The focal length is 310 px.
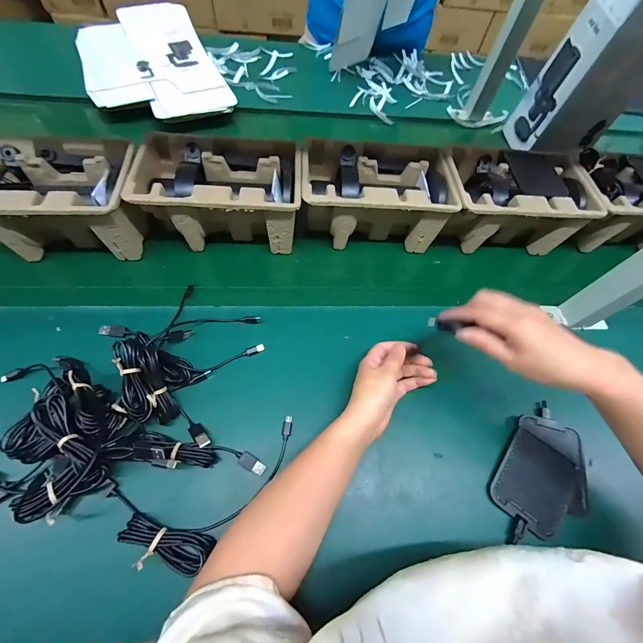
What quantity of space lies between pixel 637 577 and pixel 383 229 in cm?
46.6

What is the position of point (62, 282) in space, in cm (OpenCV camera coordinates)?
(-38.3, -5.8, 45.8)

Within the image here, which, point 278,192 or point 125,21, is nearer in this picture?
point 278,192

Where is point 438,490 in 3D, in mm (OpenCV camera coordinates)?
(132, 191, 350)

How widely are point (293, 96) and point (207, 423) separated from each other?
0.737m

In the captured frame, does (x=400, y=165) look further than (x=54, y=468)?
Yes

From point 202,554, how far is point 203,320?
10.34 inches

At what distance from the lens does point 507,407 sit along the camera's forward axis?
41.2 centimetres

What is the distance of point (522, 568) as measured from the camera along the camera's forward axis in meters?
0.223

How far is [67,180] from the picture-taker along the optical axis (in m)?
0.426

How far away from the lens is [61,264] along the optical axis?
1.551ft

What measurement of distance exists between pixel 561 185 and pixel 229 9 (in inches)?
70.54

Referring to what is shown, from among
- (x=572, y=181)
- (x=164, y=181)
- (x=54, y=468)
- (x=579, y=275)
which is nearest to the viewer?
(x=54, y=468)

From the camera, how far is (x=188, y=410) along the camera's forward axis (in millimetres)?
366

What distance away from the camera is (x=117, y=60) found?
686mm

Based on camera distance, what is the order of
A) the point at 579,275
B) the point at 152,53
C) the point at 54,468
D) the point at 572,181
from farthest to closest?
the point at 152,53, the point at 579,275, the point at 572,181, the point at 54,468

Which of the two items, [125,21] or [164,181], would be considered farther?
[125,21]

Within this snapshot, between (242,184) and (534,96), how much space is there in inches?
25.33

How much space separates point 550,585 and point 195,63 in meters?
1.012

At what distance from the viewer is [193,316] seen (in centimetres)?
42.2

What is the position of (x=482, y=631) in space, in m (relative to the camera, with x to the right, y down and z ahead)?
(0.097, 0.187, 0.187)

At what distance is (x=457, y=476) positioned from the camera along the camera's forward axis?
0.361 m

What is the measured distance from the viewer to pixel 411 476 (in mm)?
355
